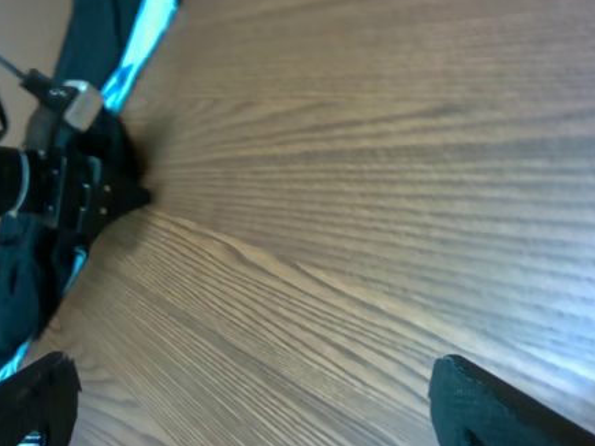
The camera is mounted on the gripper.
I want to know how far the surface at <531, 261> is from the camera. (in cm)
22.7 cm.
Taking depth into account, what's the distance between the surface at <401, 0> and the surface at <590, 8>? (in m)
approx 0.119 m
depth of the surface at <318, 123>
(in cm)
Roughly 33.5 cm from the viewpoint.
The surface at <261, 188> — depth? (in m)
Somewhere near 0.352 m.
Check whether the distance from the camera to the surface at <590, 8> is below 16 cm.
No
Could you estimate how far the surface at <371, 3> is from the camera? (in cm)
Roughly 33.5 cm.
